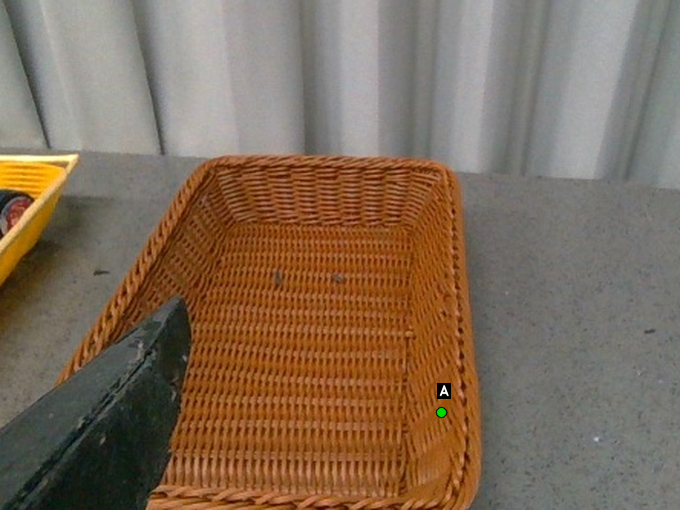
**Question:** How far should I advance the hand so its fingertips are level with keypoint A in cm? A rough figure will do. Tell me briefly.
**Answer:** Approximately 17 centimeters.

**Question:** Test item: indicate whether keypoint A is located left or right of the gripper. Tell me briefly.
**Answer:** Right, I think.

